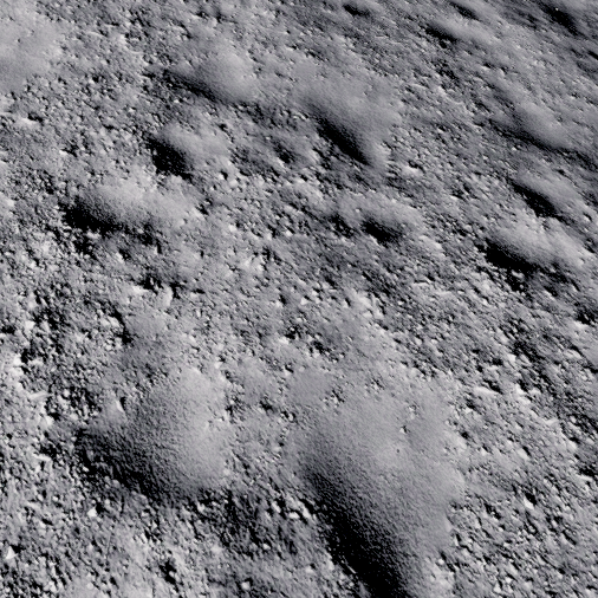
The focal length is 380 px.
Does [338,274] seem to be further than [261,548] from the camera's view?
Yes

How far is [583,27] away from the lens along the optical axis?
23.1 ft

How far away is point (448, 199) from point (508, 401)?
2237mm

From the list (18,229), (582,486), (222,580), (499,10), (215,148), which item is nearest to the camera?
(222,580)

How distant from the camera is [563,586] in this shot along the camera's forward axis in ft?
8.81

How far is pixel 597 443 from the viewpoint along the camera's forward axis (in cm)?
322

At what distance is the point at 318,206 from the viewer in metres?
3.98

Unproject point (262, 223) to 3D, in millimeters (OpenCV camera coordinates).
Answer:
(-365, -737, 3756)

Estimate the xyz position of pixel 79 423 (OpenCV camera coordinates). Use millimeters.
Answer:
(-1623, 923, 2710)

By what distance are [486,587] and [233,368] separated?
2.38m

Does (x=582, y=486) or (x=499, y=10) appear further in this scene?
(x=499, y=10)

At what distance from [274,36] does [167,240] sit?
359 cm

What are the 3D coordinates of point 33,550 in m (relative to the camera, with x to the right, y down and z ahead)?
(-1.72, 1.63, 2.34)

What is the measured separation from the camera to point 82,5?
4858 mm

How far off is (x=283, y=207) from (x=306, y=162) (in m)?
0.71

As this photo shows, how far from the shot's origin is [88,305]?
312 centimetres

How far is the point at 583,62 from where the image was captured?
6.34 m

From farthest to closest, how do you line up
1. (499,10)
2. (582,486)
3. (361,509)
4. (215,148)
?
(499,10)
(215,148)
(582,486)
(361,509)

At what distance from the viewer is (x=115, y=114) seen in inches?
162

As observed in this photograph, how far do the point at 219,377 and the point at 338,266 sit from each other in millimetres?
1541

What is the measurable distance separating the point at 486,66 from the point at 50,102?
19.1ft

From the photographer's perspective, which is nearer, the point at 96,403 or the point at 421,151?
the point at 96,403

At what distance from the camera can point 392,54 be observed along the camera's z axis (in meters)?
5.51
